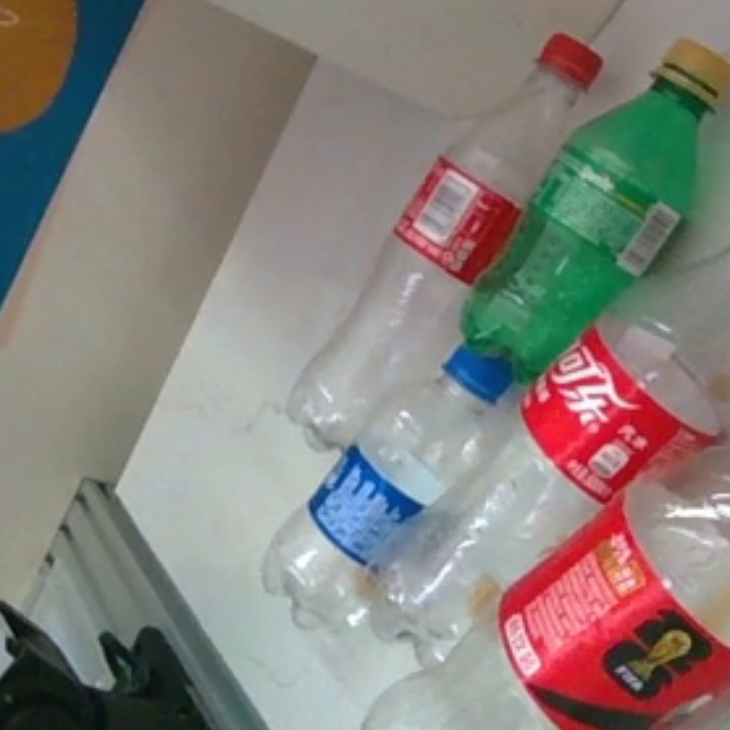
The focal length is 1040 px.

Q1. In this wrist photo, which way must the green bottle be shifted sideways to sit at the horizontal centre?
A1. left

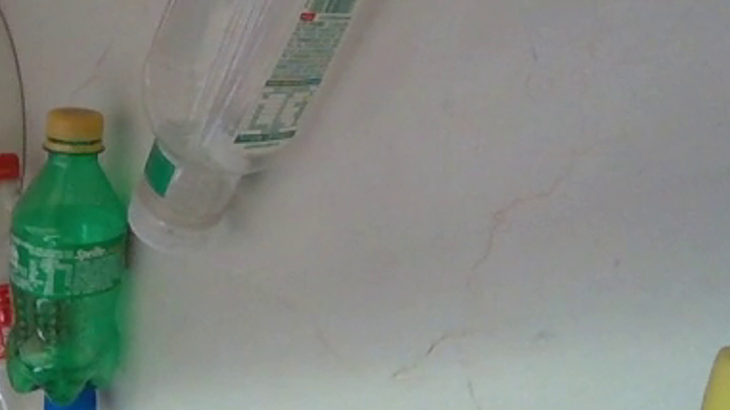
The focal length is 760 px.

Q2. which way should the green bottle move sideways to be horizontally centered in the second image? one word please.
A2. right

